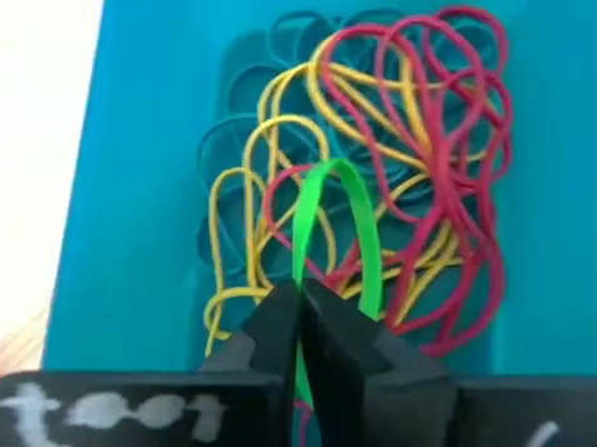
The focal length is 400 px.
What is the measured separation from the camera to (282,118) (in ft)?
0.494

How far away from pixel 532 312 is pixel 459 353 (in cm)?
2.7

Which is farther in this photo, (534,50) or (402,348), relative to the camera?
(534,50)

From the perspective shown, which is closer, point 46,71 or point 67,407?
point 67,407

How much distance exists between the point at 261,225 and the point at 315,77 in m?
0.058

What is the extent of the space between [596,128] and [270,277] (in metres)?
0.122

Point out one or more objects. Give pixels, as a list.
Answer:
- green rubber band (333, 224)

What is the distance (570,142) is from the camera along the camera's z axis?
5.70 inches

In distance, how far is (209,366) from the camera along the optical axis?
0.201 feet

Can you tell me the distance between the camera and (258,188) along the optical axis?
152mm

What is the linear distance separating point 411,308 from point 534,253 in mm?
44

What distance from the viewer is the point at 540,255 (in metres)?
0.139

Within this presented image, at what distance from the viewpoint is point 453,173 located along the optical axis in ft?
0.457

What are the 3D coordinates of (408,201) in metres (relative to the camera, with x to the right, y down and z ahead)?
(0.038, -0.008, 0.145)

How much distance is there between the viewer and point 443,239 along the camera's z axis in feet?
0.452

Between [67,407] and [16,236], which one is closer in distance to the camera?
[67,407]

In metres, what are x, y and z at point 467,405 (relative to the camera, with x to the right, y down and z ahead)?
(0.015, 0.016, 0.037)

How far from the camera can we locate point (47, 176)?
17.4 centimetres
